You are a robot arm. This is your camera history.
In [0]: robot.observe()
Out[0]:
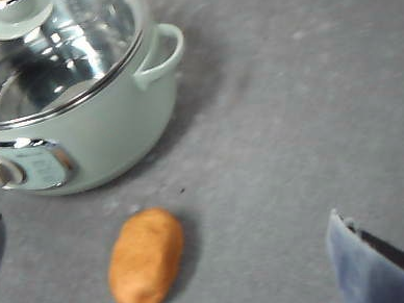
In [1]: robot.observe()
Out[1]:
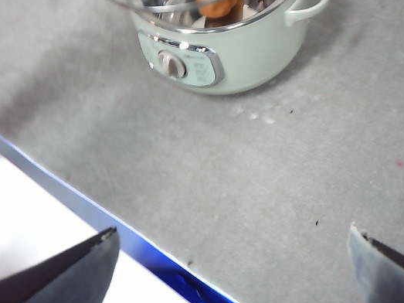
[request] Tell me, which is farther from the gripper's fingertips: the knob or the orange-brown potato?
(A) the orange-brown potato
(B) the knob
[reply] (A)
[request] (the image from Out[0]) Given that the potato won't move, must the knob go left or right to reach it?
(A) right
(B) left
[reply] (A)
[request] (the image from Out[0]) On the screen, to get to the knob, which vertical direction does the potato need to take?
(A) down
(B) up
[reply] (B)
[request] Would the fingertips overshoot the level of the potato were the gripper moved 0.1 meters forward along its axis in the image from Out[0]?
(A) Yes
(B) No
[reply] (B)
